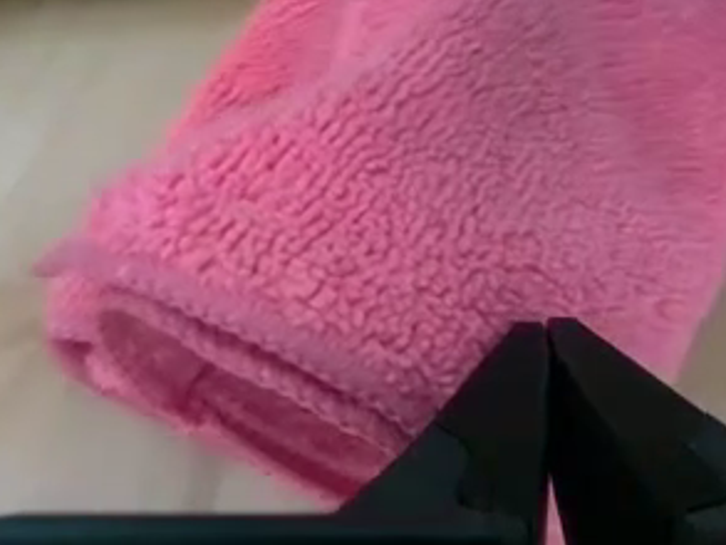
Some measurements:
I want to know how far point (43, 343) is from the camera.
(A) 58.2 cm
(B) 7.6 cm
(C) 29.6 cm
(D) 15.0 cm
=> (D)
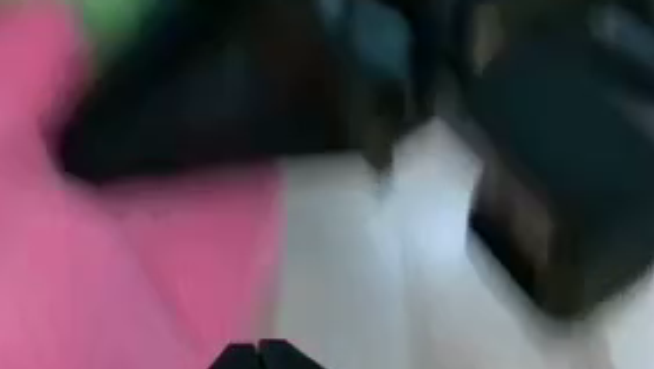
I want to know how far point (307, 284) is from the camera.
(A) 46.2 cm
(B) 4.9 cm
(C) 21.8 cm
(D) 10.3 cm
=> (C)
